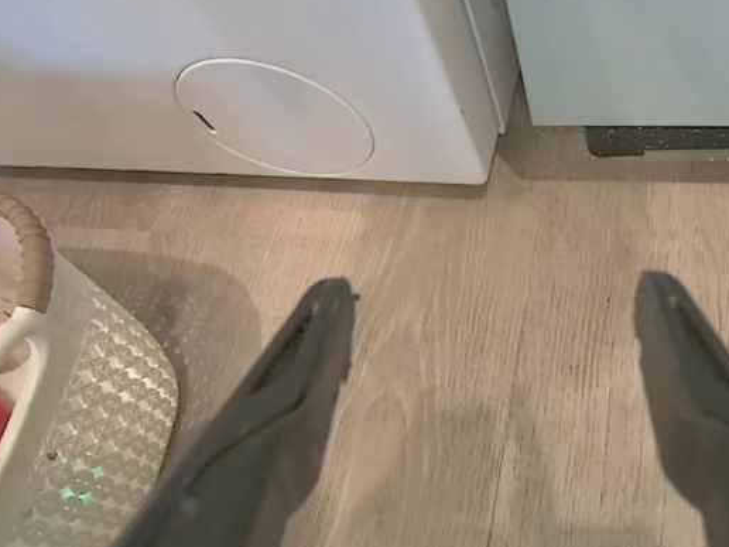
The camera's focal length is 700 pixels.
Which of the spot at column 304, row 461 and the spot at column 678, row 26 is at the greater distance from the camera?
spot at column 678, row 26
is the spot at column 223, row 337 closer than 21 cm to the camera
no
Depth to the spot at column 342, row 215, please. In cm, please. Round it.
47
distance from camera to the spot at column 336, row 132 (cm)? Round it.
39
Where along the depth axis is the spot at column 380, row 402, counting from the camera (cm)? Round it.
41
Checking: how far is the spot at column 418, row 123 from my camera right now (cm)? Round it.
37
Measure the spot at column 223, row 337 to the spot at column 380, row 402, straight line. In cm, please. Round it.
12
